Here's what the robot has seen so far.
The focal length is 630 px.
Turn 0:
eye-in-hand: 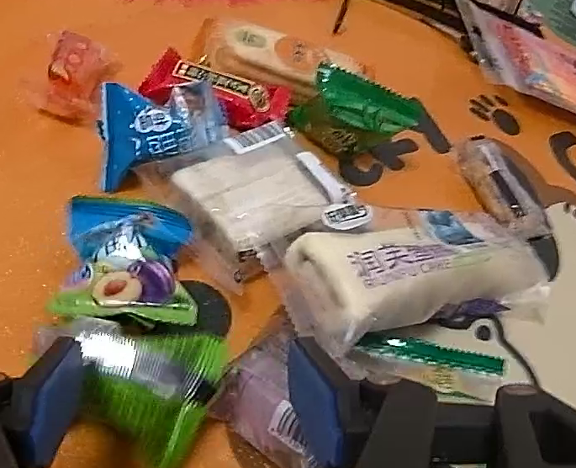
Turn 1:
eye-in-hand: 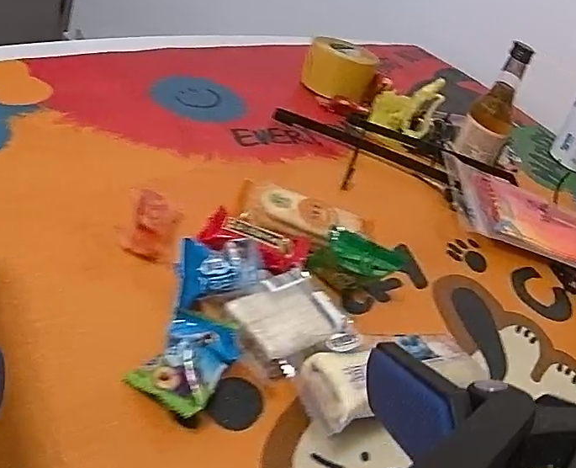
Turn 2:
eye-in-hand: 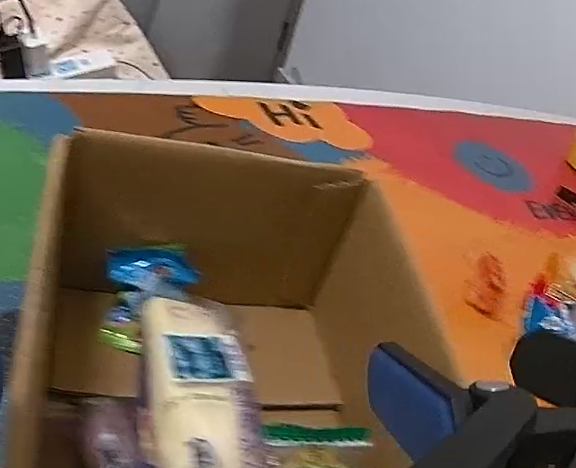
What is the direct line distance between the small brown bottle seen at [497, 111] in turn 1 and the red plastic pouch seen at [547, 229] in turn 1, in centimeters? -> Straight line: 14 cm.
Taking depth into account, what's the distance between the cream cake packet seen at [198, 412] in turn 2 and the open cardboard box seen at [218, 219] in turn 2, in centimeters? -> About 11 cm, straight-line.
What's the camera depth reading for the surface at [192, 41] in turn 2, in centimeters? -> I'd estimate 103 cm.
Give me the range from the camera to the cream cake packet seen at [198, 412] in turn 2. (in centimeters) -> The depth is 23 cm.
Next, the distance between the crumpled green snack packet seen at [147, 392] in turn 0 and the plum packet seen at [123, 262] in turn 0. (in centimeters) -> Approximately 5 cm.
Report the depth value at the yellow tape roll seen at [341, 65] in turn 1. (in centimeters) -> 67 cm from the camera.
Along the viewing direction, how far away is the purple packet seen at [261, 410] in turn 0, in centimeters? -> Roughly 19 cm.
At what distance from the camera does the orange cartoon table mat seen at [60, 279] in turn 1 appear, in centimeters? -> That's 36 cm.
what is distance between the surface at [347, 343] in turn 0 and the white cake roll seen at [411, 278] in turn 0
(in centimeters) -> That's roughly 3 cm.
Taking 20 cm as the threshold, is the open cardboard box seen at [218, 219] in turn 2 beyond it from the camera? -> yes
